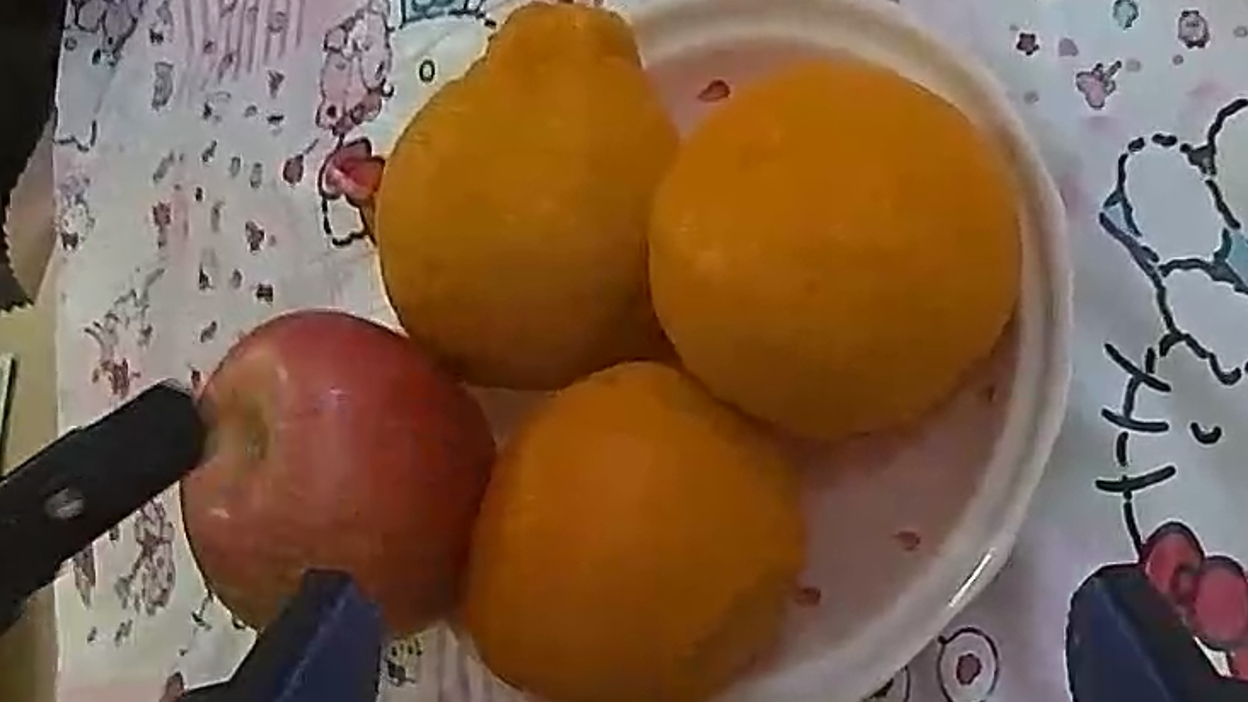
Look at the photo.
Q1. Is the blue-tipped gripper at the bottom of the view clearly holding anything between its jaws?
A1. No, it isn't clearly gripping anything, though one jaw is close to the fruit.

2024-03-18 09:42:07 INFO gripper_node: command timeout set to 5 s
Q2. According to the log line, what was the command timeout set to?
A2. The command timeout was set to 5 s.

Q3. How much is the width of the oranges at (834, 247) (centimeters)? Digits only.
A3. 7.9

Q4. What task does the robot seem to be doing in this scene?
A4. It seems to be handling or arranging fruit on a plate.

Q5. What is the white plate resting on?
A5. The plate is resting on a light-coloured cloth or sheet printed with cartoon-like drawings.

